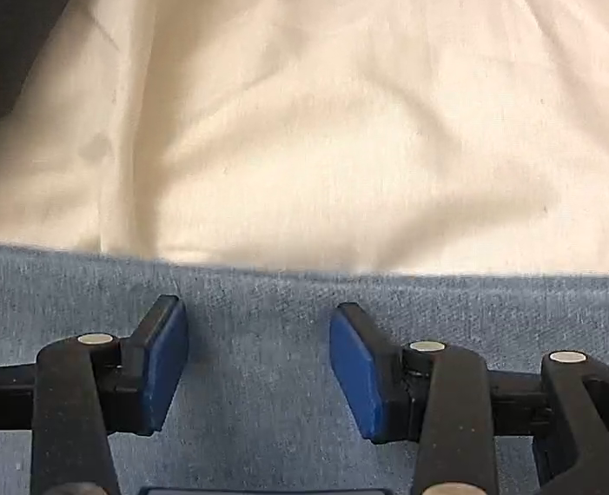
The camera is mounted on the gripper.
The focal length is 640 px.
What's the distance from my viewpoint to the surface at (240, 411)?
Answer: 14 cm
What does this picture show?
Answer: A black gripper with blue-padded fingers is held open over a blue-grey fabric, with a wrinkled cream cloth beyond it.
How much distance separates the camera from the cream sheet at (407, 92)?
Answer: 18 cm
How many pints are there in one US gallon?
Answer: There are eight pints in one US gallon.
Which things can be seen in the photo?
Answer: Cream cloth, blue-grey fabric, black gripper with blue pads
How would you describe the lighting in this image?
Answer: The light is bright enough to see clearly, with soft shadows in the cloth's folds.
